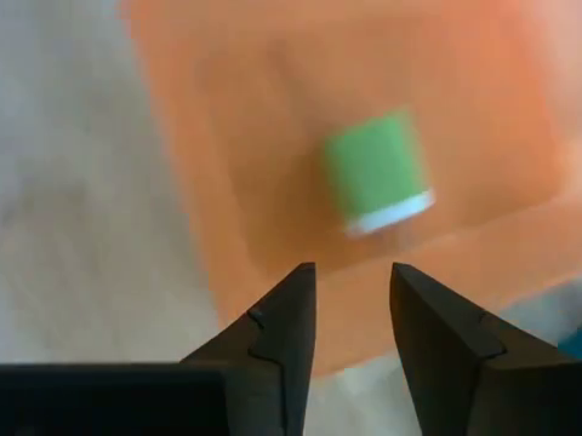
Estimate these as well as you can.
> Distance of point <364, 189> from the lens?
144 millimeters
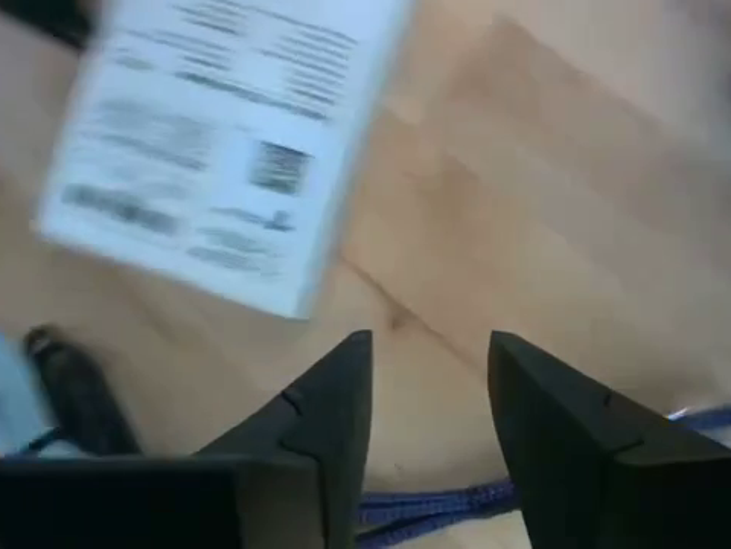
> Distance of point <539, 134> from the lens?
144 millimeters
